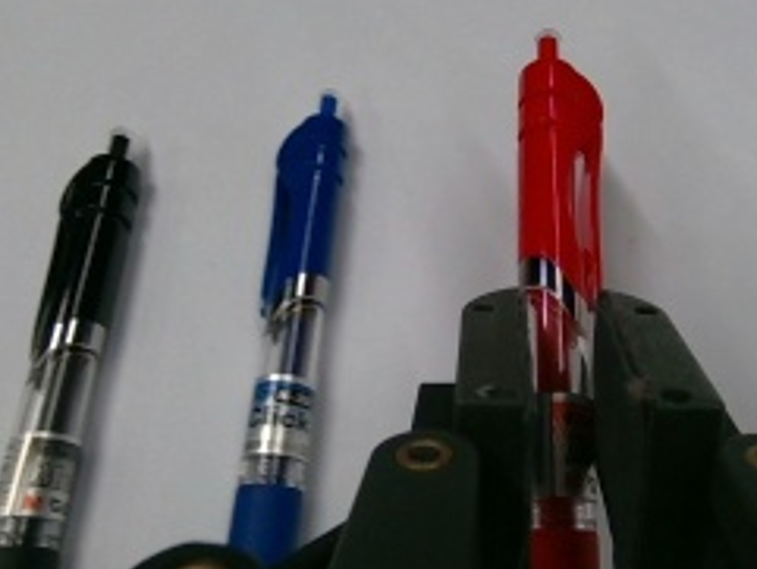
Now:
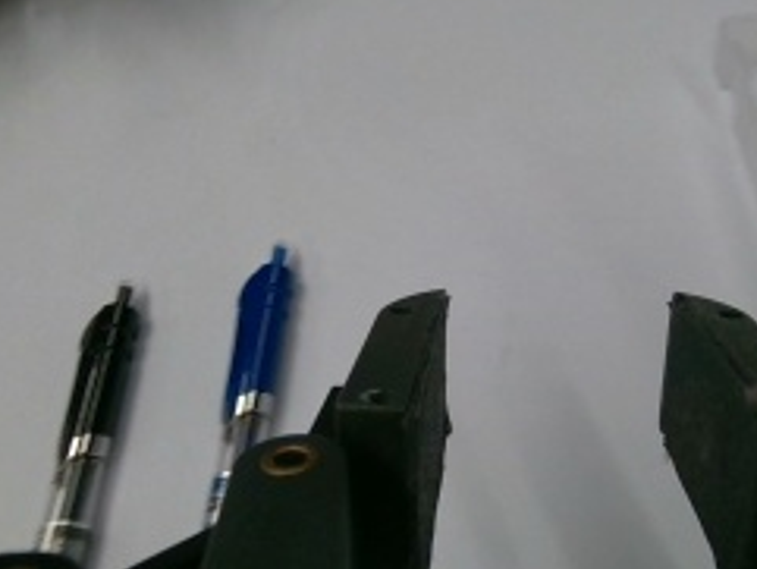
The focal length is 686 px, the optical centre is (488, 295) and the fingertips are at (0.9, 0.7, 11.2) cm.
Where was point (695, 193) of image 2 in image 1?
out of view
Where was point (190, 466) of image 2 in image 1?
[216, 368]
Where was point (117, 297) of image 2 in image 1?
[110, 147]
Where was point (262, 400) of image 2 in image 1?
[315, 286]
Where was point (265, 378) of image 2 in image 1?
[317, 259]
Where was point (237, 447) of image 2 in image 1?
[286, 344]
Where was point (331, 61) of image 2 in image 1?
out of view
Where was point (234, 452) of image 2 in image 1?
[282, 349]
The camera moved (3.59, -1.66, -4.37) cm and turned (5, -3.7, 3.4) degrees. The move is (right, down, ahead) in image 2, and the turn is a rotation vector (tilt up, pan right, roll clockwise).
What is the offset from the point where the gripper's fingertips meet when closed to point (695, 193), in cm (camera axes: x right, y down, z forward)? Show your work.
In image 1: out of view, so can't triangulate
Estimated depth ≈ 21.4 cm
Right of the camera = (x - centre x) * depth / focal length = (695 - 488) * 21.4 / 686 = 6.5 cm
Down from the camera = (y - centre y) * depth / focal length = (193 - 295) * 21.4 / 686 = -3.2 cm
From the fingertips = (right, down, depth) - fingertips = (6.5, -3.2, 21.4) - (0.9, 0.7, 11.2) = (5.6, -3.9, 10.2) cm
Between the fingers? no
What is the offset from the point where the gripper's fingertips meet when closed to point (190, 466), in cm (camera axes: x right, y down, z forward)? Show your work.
In image 1: (216, 368)
Lens distortion: small
Without the rotation = (216, 368) rotated by (-5, 3.7, -3.4) degrees = (269, 442)
Shift in x = 269 - 190 = 79 px
Pixels from centre = 269 - 488 = -219 px
Depth = (focal length * move right - pixels from centre * move ahead) / shift = (686 * 3.59 - (-219) * (-4.37)) / 79 = (2462.74 - 957.03) / 79 = 1505.71 / 79 = 19.1 cm
Right of the camera = (x - centre x) * depth / focal length = (190 - 488) * 19.1 / 686 = -8.3 cm
Down from the camera = (y - centre y) * depth / focal length = (466 - 295) * 19.1 / 686 = 4.8 cm
From the fingertips = (right, down, depth) - fingertips = (-8.3, 4.8, 19.1) - (0.9, 0.7, 11.2) = (-9.2, 4.1, 7.9) cm
Between the fingers? no
